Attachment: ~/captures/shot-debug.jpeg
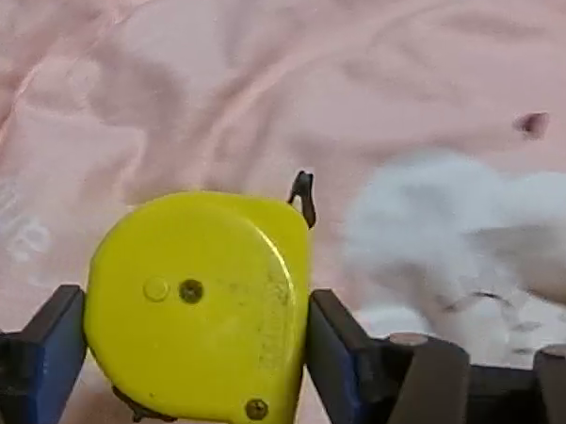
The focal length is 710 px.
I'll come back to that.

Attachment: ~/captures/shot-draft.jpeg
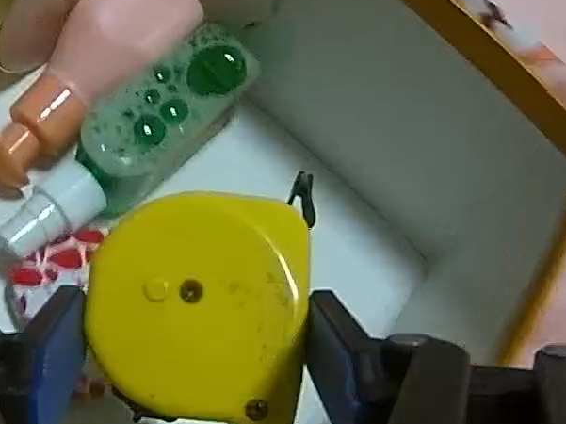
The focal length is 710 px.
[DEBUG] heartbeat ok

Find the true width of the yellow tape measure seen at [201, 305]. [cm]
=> 4.0
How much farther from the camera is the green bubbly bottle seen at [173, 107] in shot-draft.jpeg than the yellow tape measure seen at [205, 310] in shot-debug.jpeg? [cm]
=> 12.4
